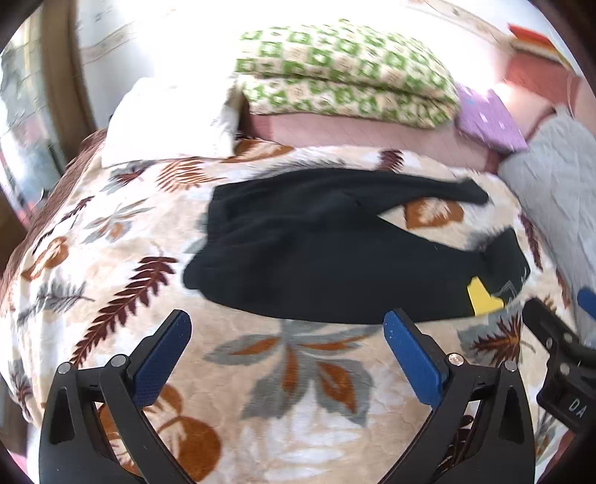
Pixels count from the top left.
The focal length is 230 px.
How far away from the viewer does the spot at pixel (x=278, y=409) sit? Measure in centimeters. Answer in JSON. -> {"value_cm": 15.8}
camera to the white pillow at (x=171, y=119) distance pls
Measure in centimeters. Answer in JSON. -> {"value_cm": 42.2}
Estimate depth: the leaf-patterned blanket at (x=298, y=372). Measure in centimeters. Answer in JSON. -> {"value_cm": 18.5}
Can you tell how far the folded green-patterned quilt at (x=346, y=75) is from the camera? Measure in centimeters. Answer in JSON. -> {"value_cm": 34.0}
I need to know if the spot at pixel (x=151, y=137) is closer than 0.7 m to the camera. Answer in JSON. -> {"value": true}
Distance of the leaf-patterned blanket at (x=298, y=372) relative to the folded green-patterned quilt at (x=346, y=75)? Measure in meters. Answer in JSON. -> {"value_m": 0.477}
